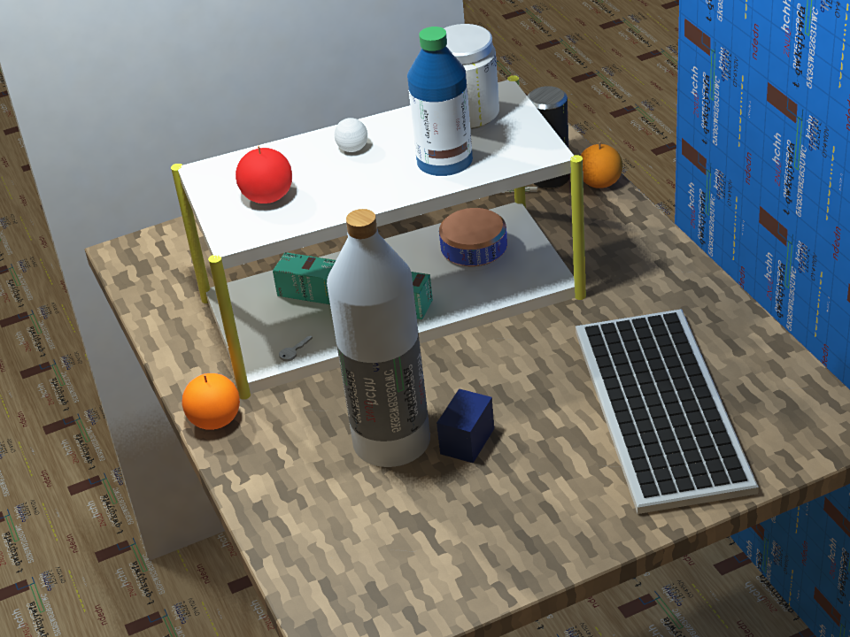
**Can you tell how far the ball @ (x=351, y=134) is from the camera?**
183 cm

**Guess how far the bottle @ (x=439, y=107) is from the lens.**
174 cm

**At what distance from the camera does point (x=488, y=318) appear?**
191 cm

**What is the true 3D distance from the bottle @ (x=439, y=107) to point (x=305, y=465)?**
43 cm

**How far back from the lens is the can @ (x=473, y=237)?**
196 cm

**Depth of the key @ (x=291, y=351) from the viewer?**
187 cm

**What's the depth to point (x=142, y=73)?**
231 cm

